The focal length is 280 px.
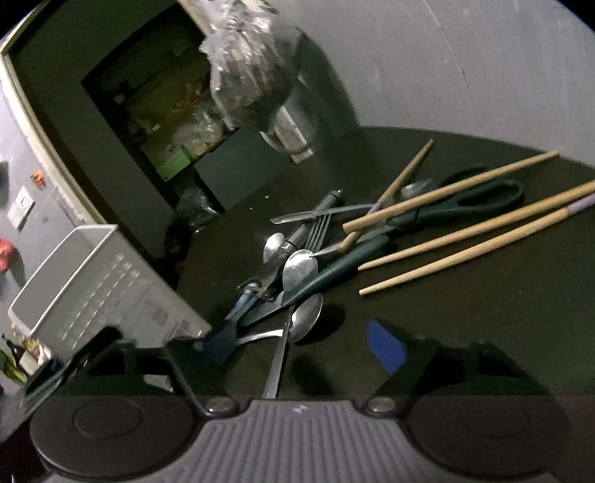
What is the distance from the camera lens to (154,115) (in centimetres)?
162.6

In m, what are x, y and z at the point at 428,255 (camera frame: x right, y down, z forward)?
(0.092, -0.003, 0.187)

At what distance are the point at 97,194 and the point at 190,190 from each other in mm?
1003

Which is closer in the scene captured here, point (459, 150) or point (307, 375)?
point (307, 375)

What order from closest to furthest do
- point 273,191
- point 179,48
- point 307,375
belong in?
1. point 307,375
2. point 273,191
3. point 179,48

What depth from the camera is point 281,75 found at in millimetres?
465

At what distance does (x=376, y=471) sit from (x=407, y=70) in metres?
0.432

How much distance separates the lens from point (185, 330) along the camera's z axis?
197 millimetres

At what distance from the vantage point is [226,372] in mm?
210

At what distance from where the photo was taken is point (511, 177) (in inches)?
7.34

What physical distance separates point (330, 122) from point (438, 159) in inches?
21.75

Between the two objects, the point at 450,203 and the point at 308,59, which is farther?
the point at 308,59

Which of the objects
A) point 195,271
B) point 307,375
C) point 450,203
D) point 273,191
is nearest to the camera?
point 307,375

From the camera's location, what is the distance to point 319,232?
283 millimetres

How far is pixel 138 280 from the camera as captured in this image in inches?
6.56

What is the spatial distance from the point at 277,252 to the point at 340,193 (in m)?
0.129

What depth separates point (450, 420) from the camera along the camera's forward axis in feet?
0.142

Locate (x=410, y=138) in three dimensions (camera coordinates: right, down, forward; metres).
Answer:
(0.168, -0.188, 0.377)

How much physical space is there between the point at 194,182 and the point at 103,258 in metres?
1.921

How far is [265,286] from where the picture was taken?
25.2cm

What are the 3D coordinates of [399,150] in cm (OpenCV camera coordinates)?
(14.1, -15.7, 36.1)

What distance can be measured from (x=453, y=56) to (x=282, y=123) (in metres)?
0.637

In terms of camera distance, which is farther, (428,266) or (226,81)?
(226,81)
